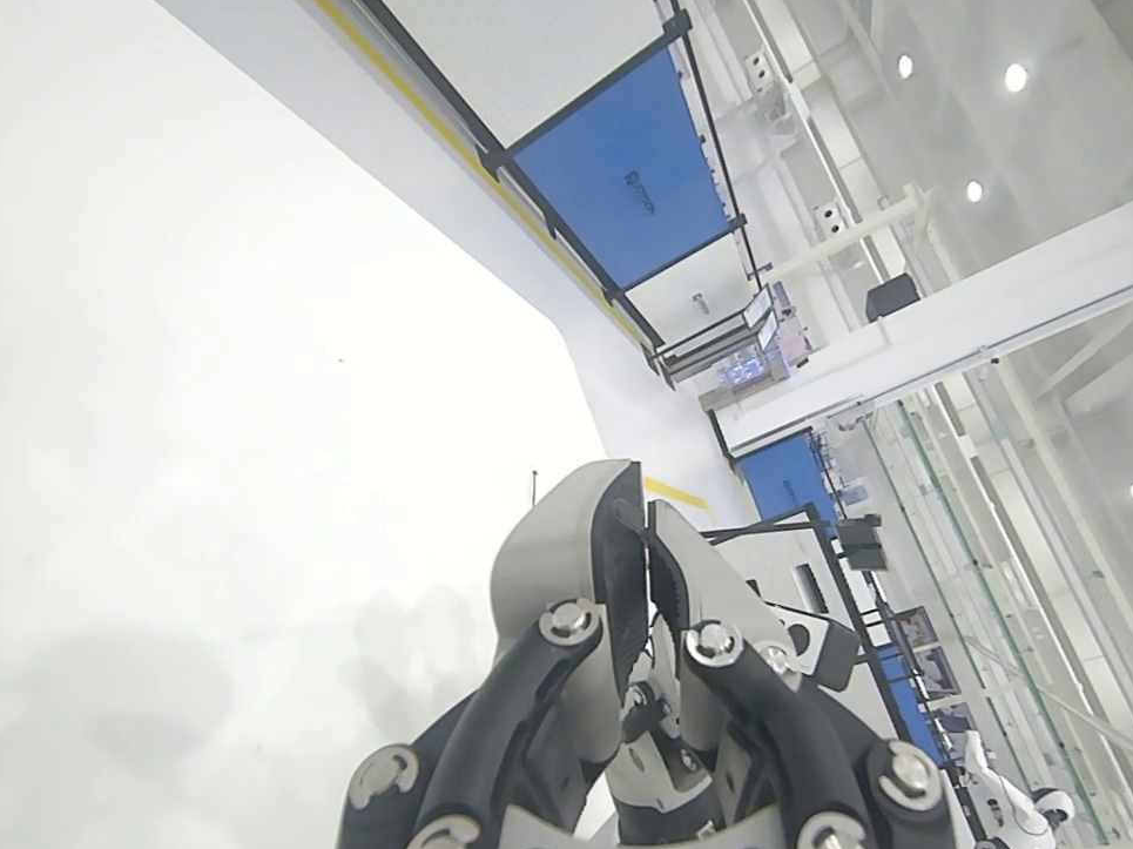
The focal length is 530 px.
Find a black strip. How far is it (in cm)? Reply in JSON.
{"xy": [680, 21], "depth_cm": 193.6}
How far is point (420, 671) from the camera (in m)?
0.318
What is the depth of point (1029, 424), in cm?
392.7
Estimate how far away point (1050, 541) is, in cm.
403.0
